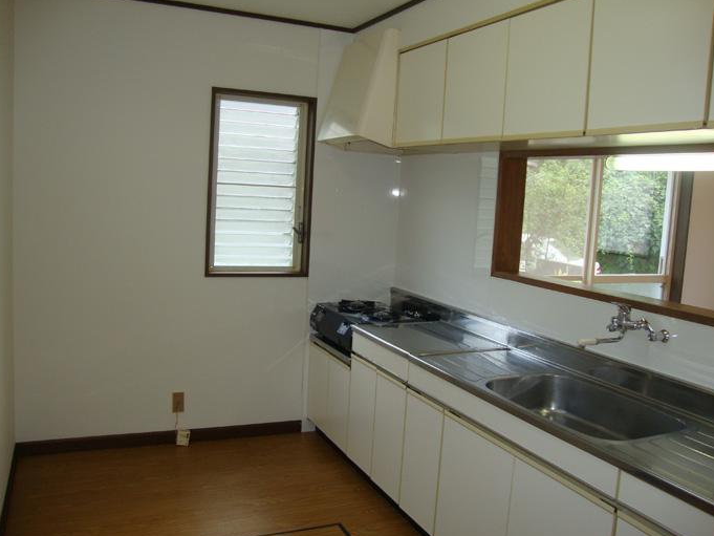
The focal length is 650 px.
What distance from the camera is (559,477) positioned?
6.80 feet

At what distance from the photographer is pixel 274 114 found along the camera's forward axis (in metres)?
4.01

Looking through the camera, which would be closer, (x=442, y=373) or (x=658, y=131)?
(x=658, y=131)

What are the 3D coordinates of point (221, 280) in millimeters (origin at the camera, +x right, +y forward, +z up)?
(-824, 3971, -77)

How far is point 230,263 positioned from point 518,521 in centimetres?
241

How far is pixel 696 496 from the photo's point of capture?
63.6 inches

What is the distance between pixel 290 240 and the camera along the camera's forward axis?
4.16 m

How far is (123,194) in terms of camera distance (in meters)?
3.71

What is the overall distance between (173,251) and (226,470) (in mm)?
1299

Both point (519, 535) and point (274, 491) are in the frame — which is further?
point (274, 491)

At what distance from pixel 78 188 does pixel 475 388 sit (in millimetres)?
2467

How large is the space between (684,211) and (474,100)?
2.66m

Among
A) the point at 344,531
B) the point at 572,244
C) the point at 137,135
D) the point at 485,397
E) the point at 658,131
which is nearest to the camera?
the point at 658,131

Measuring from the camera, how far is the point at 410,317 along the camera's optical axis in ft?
12.7

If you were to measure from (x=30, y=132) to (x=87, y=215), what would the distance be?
52 centimetres

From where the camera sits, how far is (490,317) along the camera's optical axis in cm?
335

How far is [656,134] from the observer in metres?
2.09

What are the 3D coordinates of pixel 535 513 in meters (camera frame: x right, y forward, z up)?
(0.59, 2.17, -0.82)

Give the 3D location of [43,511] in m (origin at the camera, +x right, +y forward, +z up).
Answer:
(-1.49, 3.10, -1.16)

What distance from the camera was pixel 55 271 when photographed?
3.62 metres

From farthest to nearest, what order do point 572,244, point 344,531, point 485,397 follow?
point 572,244, point 344,531, point 485,397

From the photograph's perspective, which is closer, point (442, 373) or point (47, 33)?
point (442, 373)

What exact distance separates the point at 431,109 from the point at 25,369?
8.58ft
